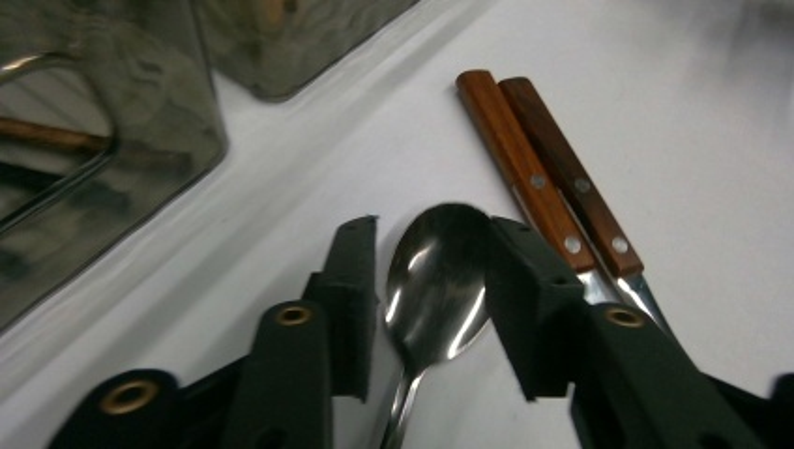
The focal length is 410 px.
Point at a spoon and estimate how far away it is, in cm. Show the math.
Location: (437, 317)
Edges: (387, 325), (482, 328)
Apparent span = sqrt((482 - 387)**2 + (328 - 325)**2) = 95 px
True span ~ 2.5 cm
Depth = focal length * true span / apparent span = 410 * 2.5 / 95 = 10.8 cm
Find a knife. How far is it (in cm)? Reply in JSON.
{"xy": [620, 260], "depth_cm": 14.2}
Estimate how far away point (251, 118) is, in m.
0.158
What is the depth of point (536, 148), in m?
0.167
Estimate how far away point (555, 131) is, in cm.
16.8
